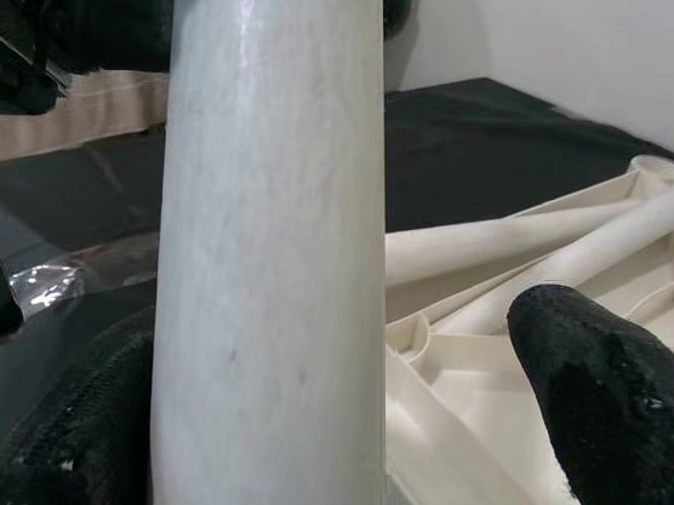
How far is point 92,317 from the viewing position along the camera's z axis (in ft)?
1.118

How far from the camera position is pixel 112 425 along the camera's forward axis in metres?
0.066

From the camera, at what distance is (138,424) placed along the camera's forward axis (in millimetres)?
71

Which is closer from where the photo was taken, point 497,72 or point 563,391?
point 563,391

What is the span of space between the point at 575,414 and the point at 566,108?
2.590 feet

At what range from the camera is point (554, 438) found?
0.085 metres

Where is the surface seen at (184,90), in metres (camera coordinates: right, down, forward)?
(-0.022, -0.024, 0.070)

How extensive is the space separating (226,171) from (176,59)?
0.074 ft

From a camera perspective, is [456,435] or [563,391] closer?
[563,391]

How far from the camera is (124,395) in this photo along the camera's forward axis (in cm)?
7.0

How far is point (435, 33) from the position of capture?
87.6 centimetres

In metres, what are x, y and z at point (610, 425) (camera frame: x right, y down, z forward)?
(0.038, 0.024, 0.069)

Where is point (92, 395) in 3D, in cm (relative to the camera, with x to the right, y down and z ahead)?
(-3.4, 2.0, 6.8)

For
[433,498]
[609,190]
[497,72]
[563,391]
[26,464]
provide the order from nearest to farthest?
[26,464] → [563,391] → [433,498] → [609,190] → [497,72]

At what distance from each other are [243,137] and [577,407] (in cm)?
6.4

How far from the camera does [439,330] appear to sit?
0.326 meters

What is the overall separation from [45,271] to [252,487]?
0.375m

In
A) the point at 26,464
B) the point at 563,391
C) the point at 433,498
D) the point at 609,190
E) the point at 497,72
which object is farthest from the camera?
the point at 497,72

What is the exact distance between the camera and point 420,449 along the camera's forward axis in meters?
0.261

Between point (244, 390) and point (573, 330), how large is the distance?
5.4 cm

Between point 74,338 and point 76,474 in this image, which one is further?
point 74,338

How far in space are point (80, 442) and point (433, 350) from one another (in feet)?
0.892

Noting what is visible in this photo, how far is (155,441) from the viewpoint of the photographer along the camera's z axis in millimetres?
69
